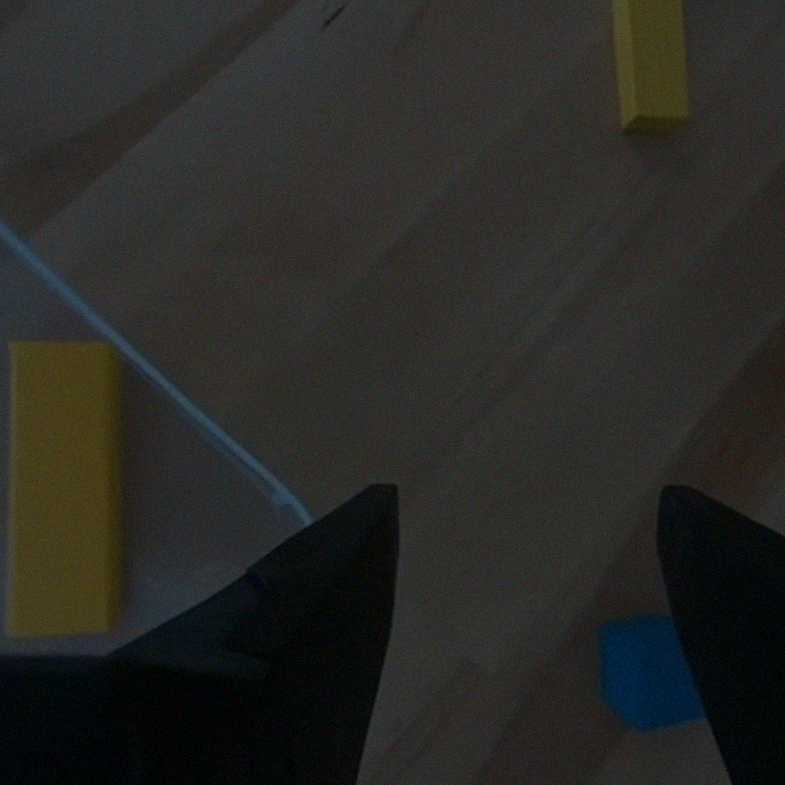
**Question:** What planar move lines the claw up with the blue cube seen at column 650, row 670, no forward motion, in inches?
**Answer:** Right: 2.0 inches / down: 4.7 inches

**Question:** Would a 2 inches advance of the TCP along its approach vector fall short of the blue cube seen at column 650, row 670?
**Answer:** Yes

